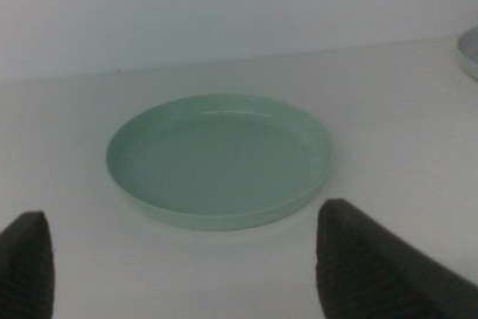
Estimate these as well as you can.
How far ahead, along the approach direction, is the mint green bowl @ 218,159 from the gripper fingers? 315 mm.
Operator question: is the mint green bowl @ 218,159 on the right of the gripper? Yes.
